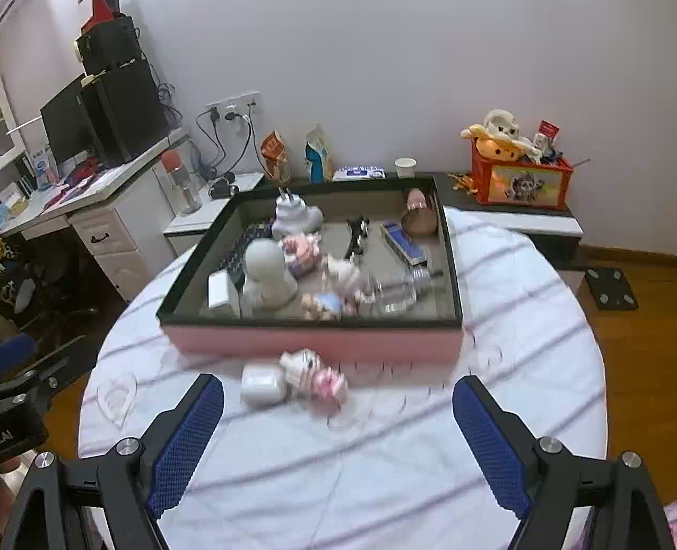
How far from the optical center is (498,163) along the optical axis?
0.872 metres

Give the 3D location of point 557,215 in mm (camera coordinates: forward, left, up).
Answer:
(889, -719, 205)

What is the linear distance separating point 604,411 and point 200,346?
1.264 ft

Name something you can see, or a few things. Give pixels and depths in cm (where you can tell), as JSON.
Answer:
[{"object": "blue lighter", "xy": [404, 242], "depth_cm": 36.3}, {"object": "doll", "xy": [326, 306], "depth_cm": 28.9}, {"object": "orange toy box", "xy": [520, 177], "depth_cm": 88.6}, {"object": "pink brick ring", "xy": [300, 251]}, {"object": "low dark shelf", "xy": [460, 198], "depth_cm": 102.3}, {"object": "white earbud case", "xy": [263, 383], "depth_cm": 26.0}]

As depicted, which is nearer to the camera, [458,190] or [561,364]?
[561,364]

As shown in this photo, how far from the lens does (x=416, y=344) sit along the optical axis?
0.249m

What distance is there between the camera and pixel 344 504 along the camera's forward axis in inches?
7.43

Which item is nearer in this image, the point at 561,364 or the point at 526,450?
the point at 526,450

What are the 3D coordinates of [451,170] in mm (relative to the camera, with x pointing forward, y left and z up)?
(1174, -438, 409)

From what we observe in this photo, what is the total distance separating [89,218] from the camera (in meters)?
0.902

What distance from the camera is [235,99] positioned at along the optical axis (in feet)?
3.630

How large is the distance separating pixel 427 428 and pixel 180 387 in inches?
9.18

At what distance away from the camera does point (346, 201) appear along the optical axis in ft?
1.409

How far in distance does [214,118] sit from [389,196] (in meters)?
1.081

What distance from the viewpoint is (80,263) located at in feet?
4.726

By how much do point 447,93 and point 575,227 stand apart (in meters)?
0.626

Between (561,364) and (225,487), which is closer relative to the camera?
(225,487)

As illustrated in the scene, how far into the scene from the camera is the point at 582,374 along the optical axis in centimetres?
22.2
